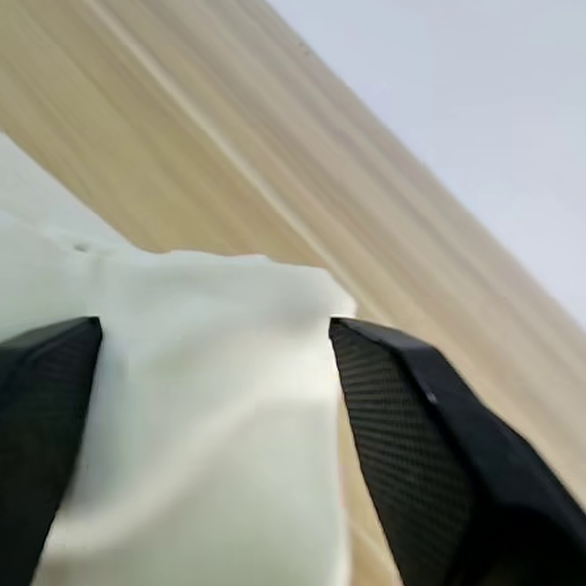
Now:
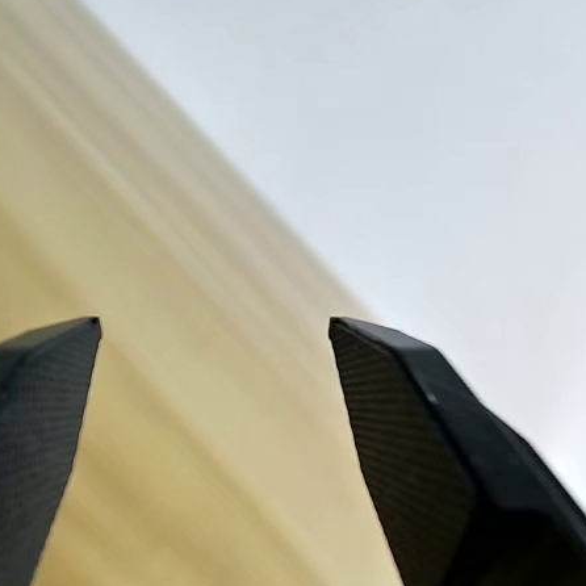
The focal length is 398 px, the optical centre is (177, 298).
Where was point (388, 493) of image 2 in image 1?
on the gripper
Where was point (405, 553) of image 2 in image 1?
on the gripper
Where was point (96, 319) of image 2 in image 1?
on the gripper
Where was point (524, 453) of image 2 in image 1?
on the gripper
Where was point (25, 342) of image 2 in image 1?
on the gripper
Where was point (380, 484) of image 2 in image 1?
on the gripper
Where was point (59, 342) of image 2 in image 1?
on the gripper
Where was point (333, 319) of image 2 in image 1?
on the gripper
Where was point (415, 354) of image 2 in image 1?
on the gripper
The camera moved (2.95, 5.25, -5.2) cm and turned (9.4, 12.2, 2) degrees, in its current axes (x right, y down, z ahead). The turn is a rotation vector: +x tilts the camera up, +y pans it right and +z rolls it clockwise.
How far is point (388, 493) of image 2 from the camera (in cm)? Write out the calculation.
In image 1: it moves with the camera, so can't triangulate
Depth by eye: about 7.1 cm
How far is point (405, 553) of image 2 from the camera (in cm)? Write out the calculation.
In image 1: it moves with the camera, so can't triangulate
Depth by eye: about 6.6 cm
